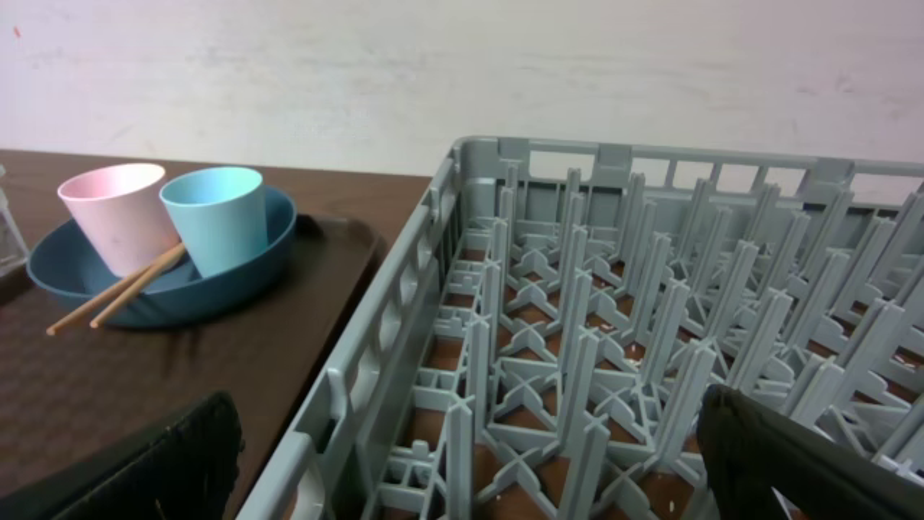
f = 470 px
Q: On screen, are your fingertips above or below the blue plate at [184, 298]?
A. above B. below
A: B
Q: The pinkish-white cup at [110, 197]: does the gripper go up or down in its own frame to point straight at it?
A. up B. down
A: B
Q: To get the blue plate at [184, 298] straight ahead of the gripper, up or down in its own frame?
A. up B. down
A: B
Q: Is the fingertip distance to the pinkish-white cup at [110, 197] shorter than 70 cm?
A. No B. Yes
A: B
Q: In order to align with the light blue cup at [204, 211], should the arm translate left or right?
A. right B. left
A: B
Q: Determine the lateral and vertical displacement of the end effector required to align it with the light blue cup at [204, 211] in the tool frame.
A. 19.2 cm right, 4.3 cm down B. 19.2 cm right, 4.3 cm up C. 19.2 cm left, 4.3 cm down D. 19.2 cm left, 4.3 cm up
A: C
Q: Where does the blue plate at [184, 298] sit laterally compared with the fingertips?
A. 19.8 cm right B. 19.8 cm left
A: B
